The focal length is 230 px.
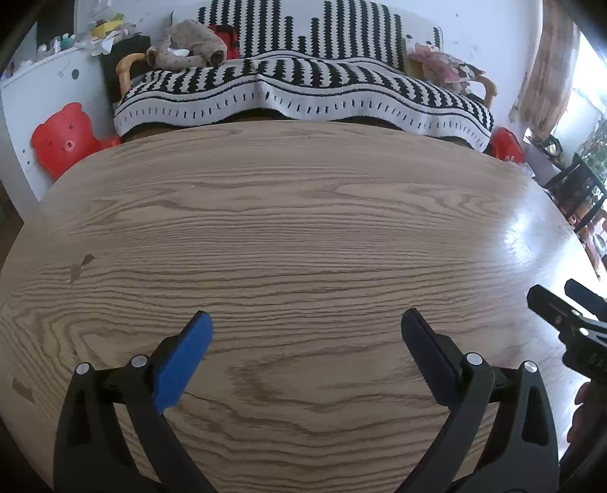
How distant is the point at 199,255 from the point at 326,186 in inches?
5.71

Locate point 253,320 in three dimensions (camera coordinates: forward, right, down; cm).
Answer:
(14.7, -3.4, 4.9)

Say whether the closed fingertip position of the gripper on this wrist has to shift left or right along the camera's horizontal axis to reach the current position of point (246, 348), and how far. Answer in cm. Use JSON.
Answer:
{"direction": "left", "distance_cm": 3.7}

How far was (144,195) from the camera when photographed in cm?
22.1

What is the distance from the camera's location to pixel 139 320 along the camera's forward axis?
13.5cm

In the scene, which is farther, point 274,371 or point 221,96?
point 221,96

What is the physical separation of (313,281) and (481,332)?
5.93 inches

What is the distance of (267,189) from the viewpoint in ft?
0.76

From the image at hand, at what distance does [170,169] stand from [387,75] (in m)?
0.88

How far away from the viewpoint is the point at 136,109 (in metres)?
0.60

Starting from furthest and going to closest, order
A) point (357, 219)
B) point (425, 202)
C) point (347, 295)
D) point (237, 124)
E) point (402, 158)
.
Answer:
point (237, 124) → point (402, 158) → point (425, 202) → point (357, 219) → point (347, 295)

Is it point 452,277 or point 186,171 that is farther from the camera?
point 186,171

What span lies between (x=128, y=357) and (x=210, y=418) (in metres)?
0.07

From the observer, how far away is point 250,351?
133 mm

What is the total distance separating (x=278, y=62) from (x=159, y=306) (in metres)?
0.92

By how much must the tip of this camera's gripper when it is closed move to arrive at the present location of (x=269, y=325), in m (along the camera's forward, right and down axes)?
(0.015, -0.023, 0.017)

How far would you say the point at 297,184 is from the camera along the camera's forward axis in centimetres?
23.9

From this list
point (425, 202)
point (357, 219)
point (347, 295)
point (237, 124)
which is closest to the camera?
point (347, 295)

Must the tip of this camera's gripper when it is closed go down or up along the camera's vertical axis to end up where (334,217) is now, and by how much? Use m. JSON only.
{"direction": "up", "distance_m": 0.061}

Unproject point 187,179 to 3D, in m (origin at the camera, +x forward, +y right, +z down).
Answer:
(0.239, -0.135, -0.077)

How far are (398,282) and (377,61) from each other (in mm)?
1316

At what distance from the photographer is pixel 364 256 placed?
18.5cm

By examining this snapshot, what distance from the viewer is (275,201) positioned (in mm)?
220

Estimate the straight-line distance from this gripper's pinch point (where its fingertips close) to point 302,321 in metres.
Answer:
0.02

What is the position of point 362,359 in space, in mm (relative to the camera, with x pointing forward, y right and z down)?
(134, 37, 73)

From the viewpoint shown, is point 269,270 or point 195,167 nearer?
point 269,270

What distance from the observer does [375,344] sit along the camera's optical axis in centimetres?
14.0
